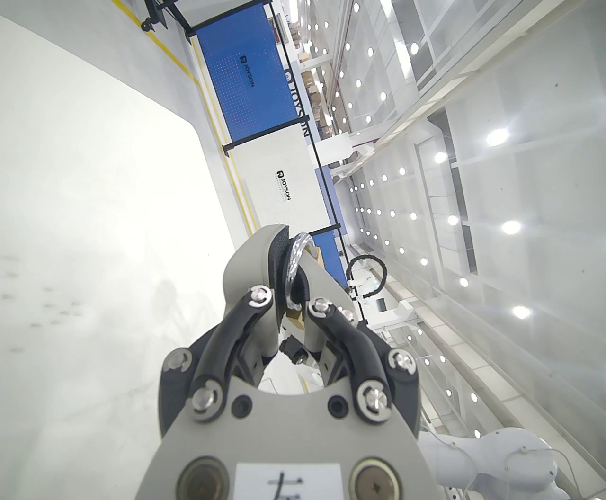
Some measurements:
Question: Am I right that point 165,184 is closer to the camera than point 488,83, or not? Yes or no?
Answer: yes

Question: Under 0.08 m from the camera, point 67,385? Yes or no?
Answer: no

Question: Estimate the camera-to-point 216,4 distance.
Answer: 2.38 m

